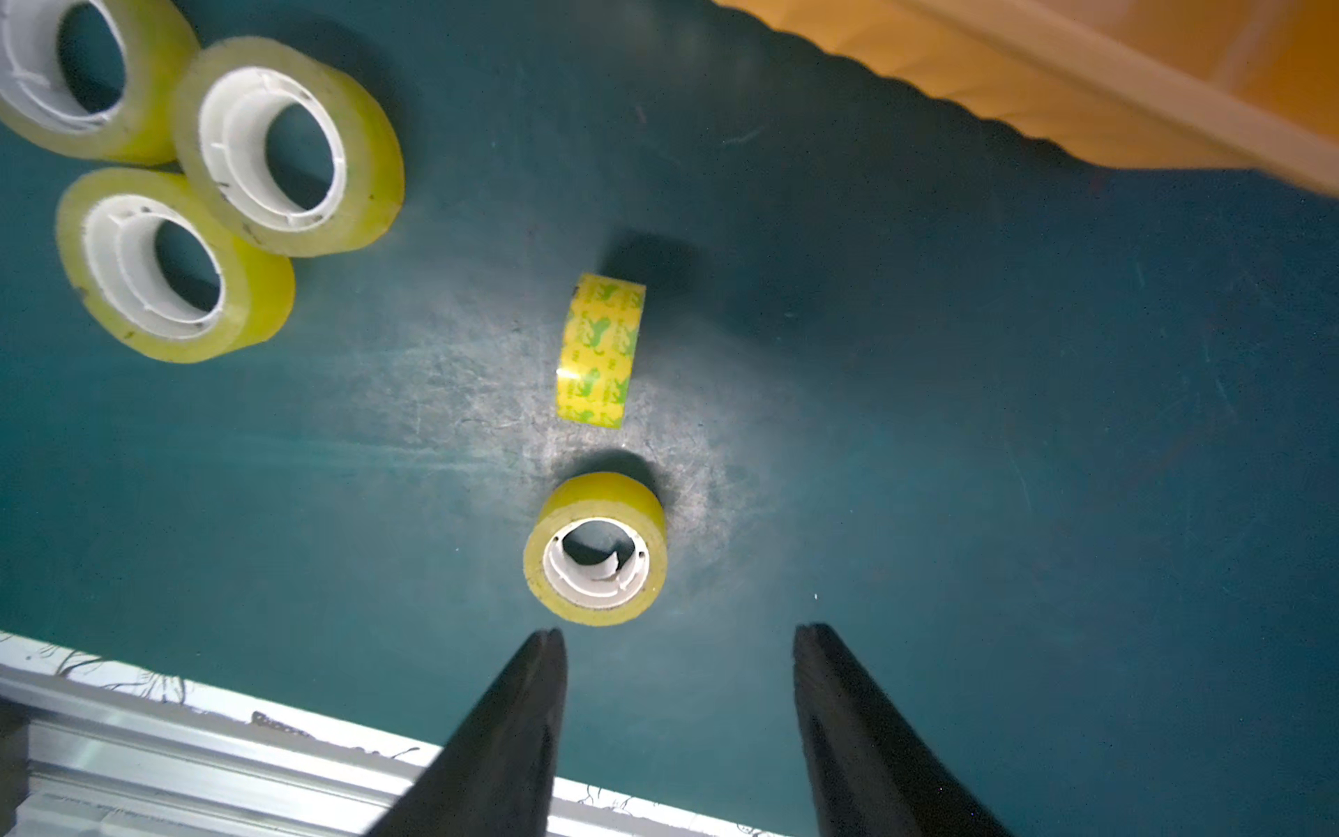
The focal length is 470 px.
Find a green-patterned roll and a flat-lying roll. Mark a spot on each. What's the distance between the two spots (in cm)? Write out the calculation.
Green-patterned roll: at (600, 348), depth ~ 12.5 cm
Flat-lying roll: at (596, 559), depth ~ 17.8 cm
Gap across the image ~ 6.9 cm
Depth gap = 17.8 - 12.5 = 5.3 cm
Total distance = sqrt(gap across the image**2 + depth gap**2) = sqrt(6.9**2 + 5.3**2) = 8.7 cm
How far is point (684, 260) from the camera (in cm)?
15.0
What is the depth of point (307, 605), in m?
0.18
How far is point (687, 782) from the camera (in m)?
0.22
